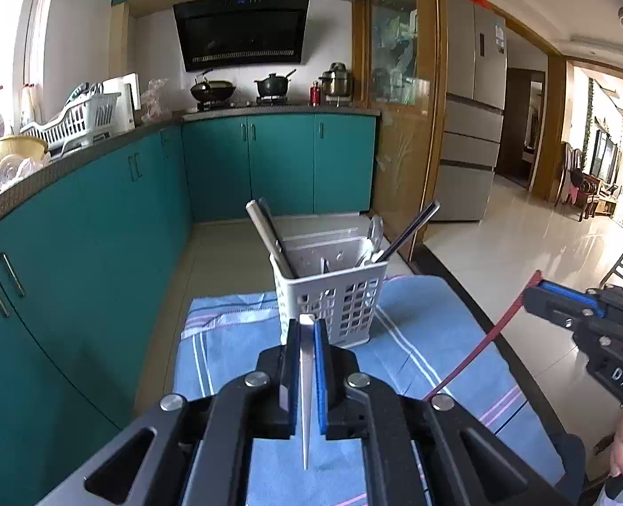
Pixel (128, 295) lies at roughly 0.793 metres from the camera.
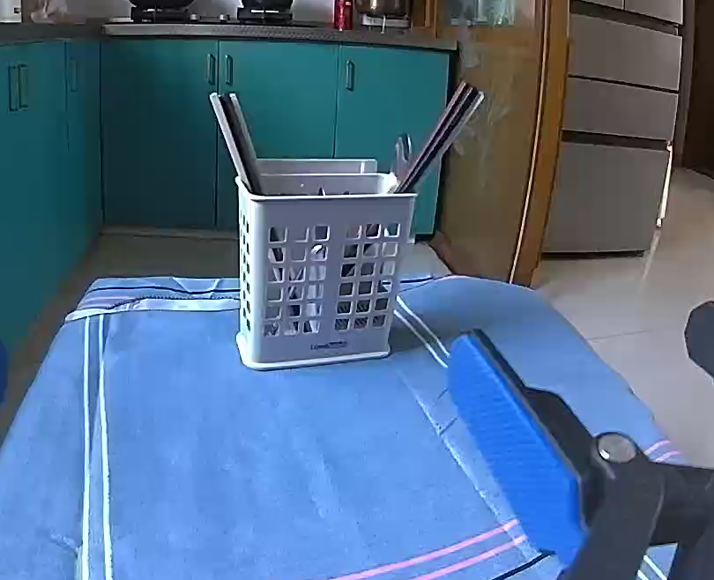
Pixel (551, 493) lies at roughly 0.086 metres from the camera.
